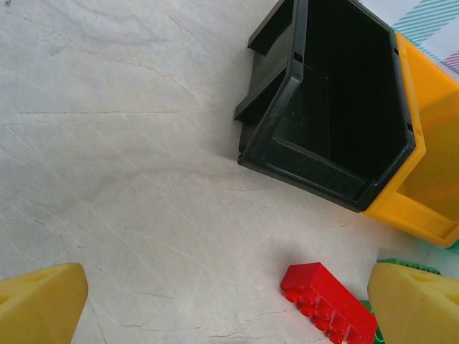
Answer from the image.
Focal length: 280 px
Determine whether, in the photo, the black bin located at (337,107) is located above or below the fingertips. Above
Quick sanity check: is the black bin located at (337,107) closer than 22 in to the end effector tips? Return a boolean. True
